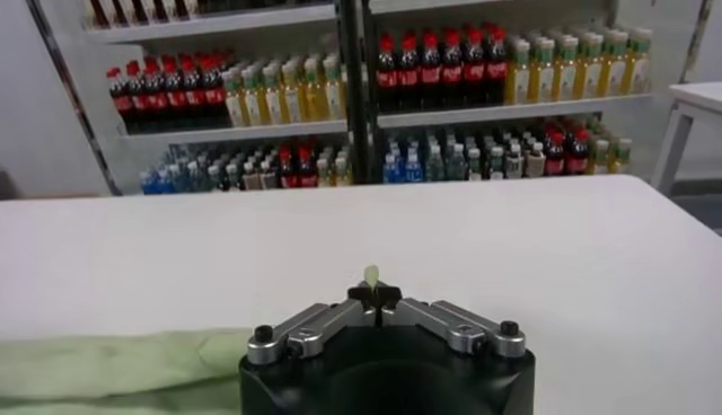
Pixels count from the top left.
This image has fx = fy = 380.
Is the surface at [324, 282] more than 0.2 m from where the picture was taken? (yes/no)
yes
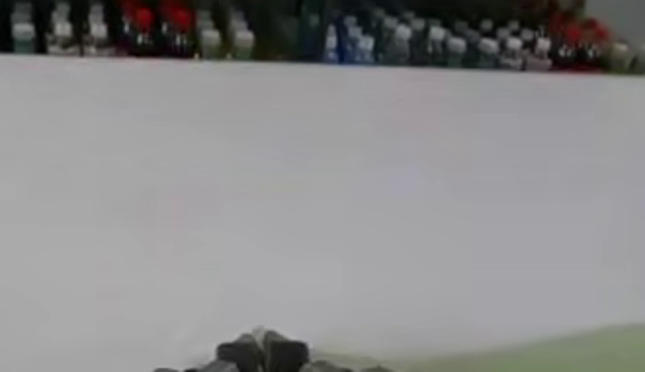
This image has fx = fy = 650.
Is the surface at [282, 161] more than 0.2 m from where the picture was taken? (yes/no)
yes
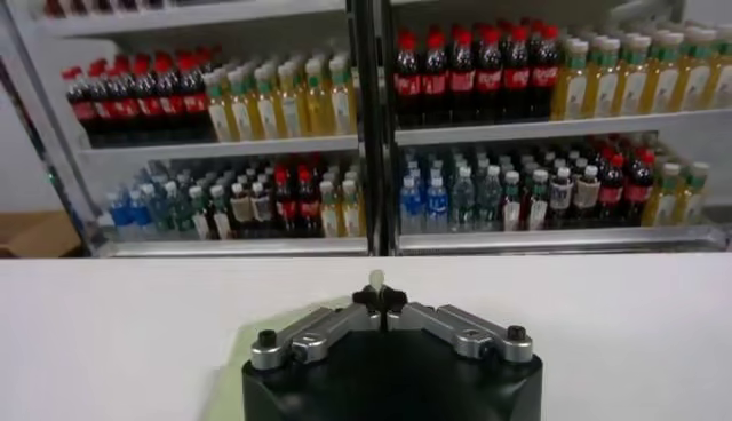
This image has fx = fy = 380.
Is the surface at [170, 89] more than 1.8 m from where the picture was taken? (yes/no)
no
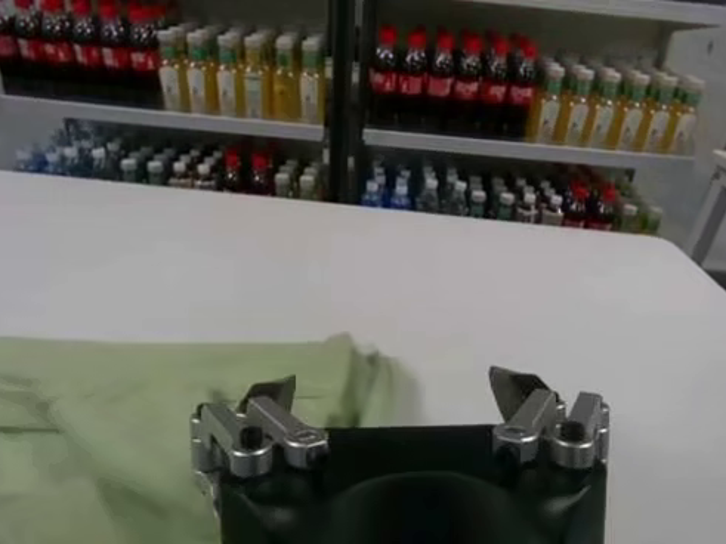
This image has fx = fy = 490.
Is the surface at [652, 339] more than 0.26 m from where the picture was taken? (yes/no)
yes
